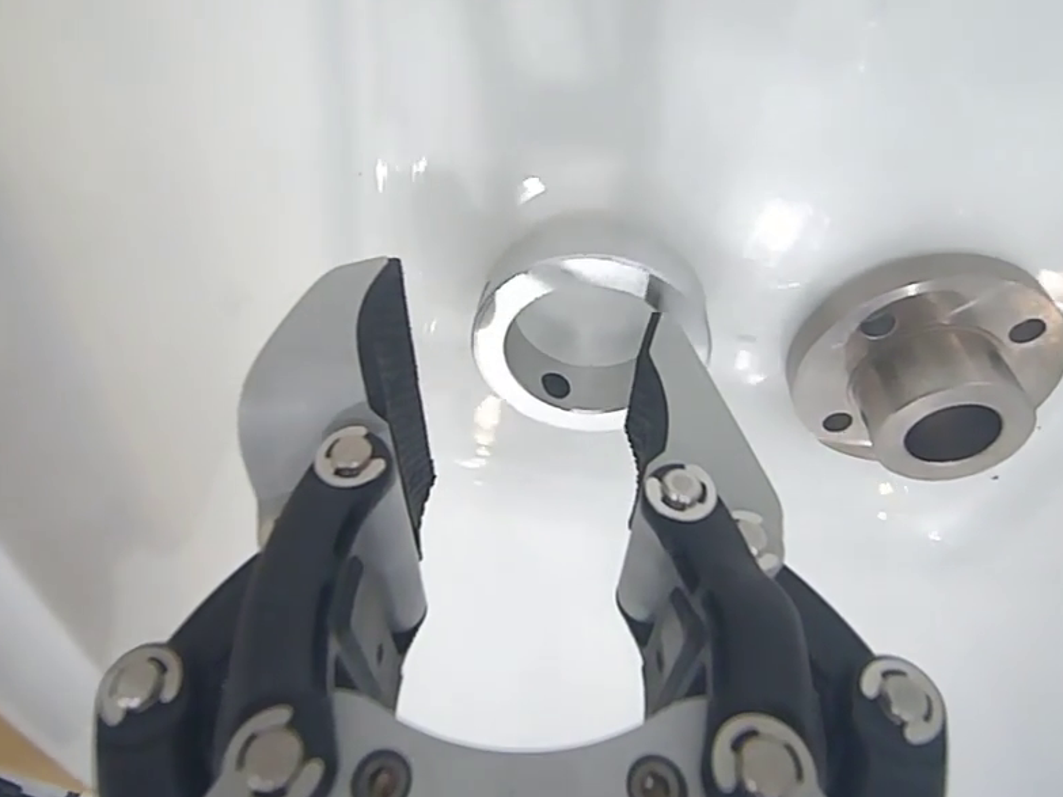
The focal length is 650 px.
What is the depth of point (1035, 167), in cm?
11.5
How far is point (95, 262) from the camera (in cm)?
15.7
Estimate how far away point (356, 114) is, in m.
0.12
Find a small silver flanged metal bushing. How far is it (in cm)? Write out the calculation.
Location: (927, 365)
Edges: (884, 466), (969, 255)
Apparent size = √((969 - 884)² + (466 - 255)²) = 227 px
Actual size ≈ 4.6 cm
Distance from the camera = focal length · actual size / apparent size = 650 · 4.6 / 227 = 13.2 cm
